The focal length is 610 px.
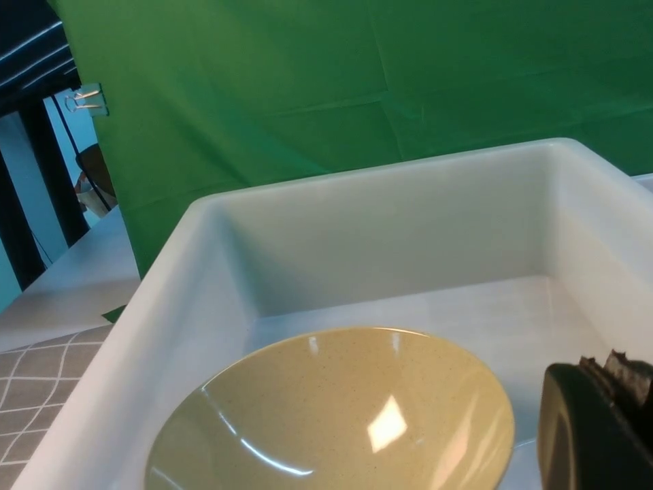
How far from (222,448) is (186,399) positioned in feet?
0.135

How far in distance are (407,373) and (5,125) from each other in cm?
107.0

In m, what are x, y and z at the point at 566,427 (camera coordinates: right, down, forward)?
(0.038, 0.029, 0.096)

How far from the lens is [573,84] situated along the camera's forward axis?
641mm

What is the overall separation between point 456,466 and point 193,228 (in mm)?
344

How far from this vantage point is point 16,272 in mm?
1256

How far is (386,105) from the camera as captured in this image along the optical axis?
670 mm

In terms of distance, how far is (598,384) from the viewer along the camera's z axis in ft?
0.332

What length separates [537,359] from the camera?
21.60 inches

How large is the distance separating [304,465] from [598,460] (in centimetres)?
37.9

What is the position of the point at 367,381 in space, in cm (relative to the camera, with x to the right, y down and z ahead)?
(3.1, 10.4, 46.5)

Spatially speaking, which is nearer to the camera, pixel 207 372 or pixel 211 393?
pixel 211 393

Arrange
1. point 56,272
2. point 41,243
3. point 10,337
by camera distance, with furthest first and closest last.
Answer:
point 41,243, point 56,272, point 10,337

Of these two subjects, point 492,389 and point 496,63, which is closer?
point 492,389

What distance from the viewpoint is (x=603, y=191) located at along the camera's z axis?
0.528m

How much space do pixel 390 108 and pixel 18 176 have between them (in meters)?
0.880

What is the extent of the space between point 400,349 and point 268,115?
0.338 metres

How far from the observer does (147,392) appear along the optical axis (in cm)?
40.7

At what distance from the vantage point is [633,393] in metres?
0.099

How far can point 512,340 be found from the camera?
1.912ft

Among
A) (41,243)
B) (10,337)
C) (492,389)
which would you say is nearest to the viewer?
(492,389)

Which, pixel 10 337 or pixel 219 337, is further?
pixel 10 337

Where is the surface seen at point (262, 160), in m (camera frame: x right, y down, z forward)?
(-0.073, -0.096, 0.709)
